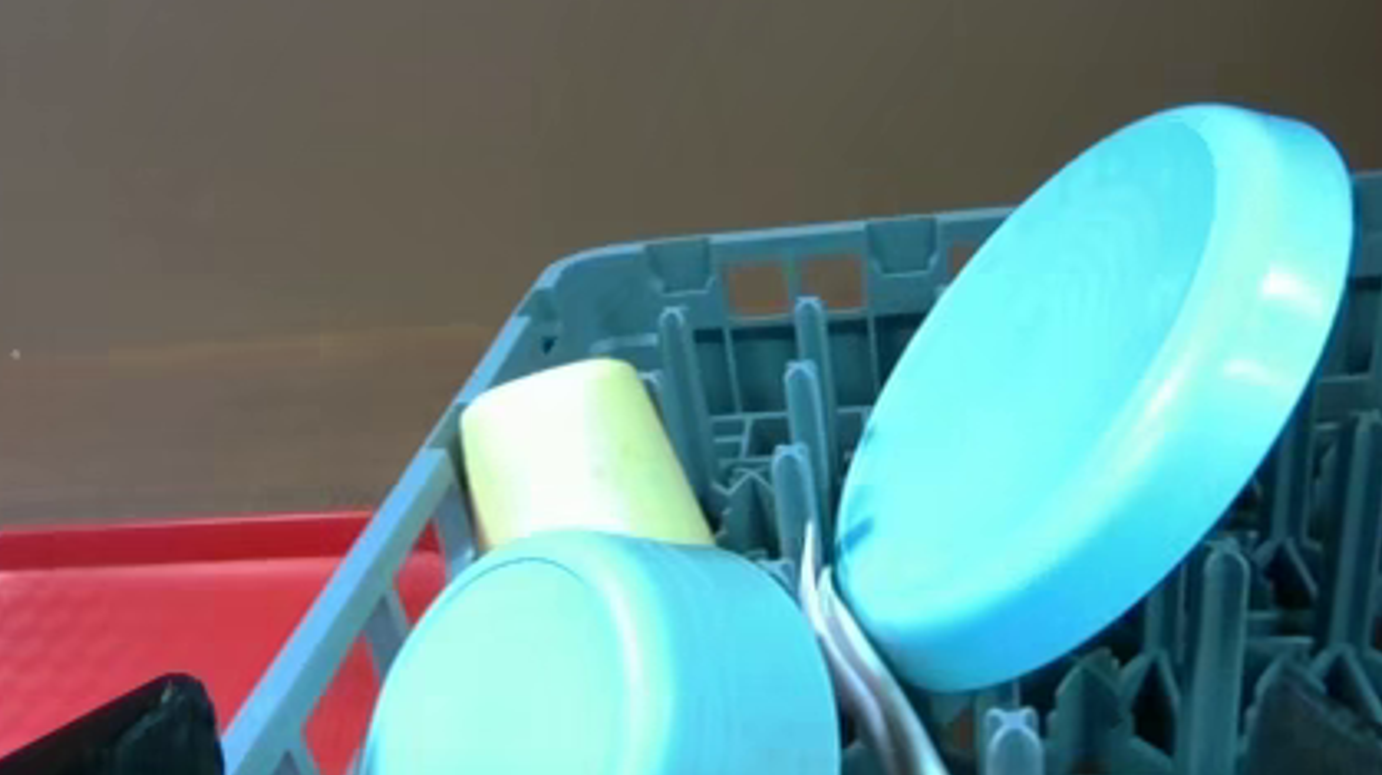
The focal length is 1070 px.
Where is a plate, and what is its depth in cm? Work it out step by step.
Pixel: (1090, 390)
Opposite edges: (885, 657), (1301, 123)
Size in the image = √((1301 − 885)² + (657 − 123)²) = 677 px
Actual size ≈ 16.5 cm
Distance from the camera = focal length × actual size ÷ size in the image = 1070 × 16.5 ÷ 677 = 26.1 cm
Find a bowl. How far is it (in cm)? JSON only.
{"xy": [595, 717], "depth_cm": 20.7}
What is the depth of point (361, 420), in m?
0.579
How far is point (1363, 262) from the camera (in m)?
0.419
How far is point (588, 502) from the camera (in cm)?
30.2
